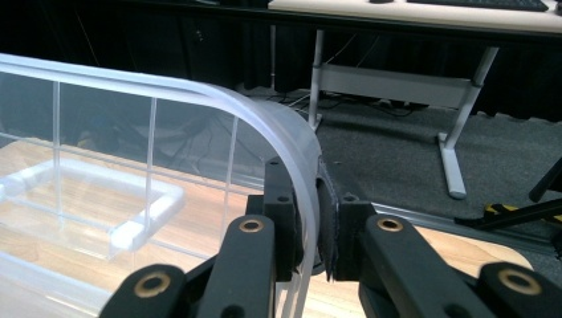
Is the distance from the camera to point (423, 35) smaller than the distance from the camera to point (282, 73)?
yes

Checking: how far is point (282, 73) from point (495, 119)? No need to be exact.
around 1.4m

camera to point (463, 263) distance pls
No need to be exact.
around 0.3m

